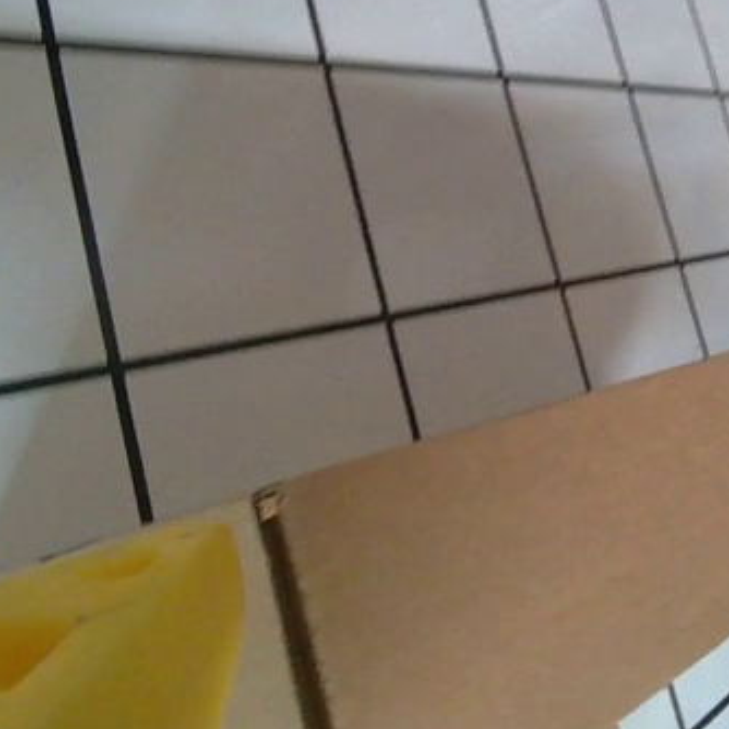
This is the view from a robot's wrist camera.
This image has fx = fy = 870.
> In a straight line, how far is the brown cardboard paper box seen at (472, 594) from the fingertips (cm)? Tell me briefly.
3.6cm.
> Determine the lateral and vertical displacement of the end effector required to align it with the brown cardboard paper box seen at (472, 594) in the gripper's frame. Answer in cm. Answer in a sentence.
You'd move 0.5cm left and 2.9cm down.
